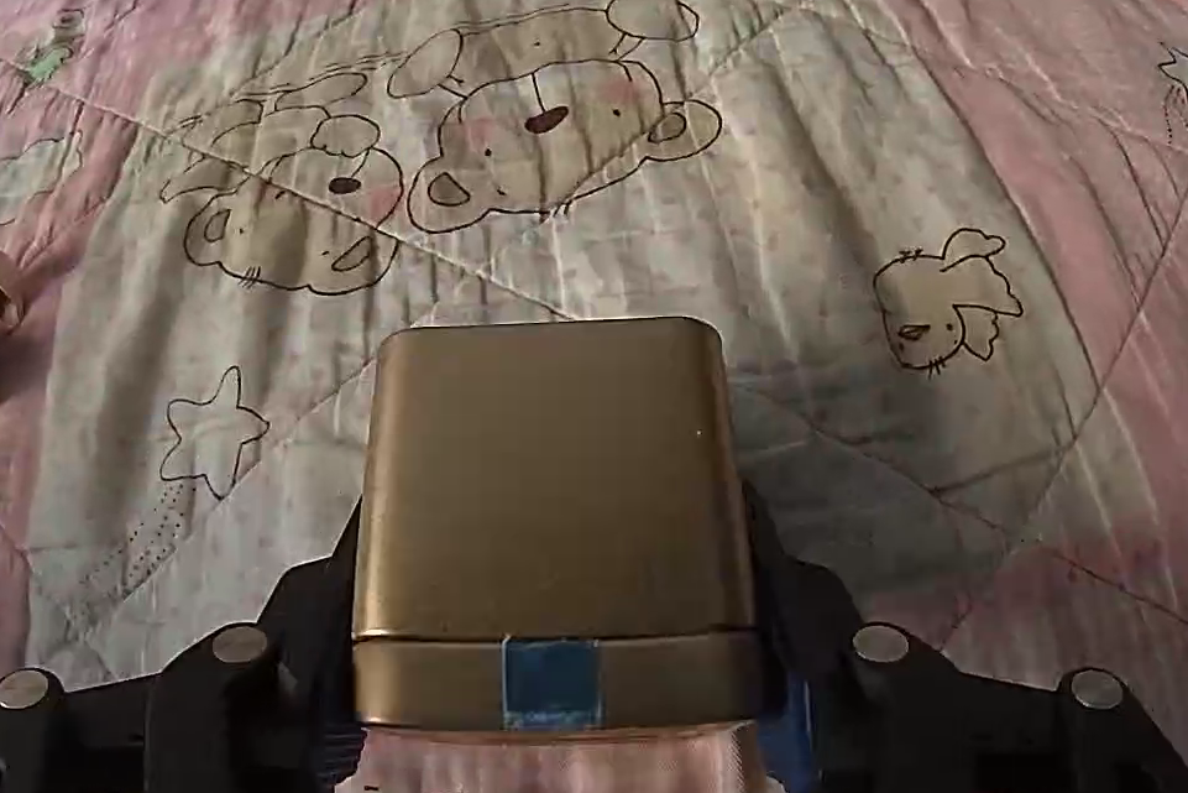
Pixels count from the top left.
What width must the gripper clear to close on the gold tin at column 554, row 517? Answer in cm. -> 4.8
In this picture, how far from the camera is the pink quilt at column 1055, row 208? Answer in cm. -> 14.6
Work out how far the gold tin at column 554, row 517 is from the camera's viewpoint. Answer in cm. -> 8.8
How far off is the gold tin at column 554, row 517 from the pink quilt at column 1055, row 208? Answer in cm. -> 13.7
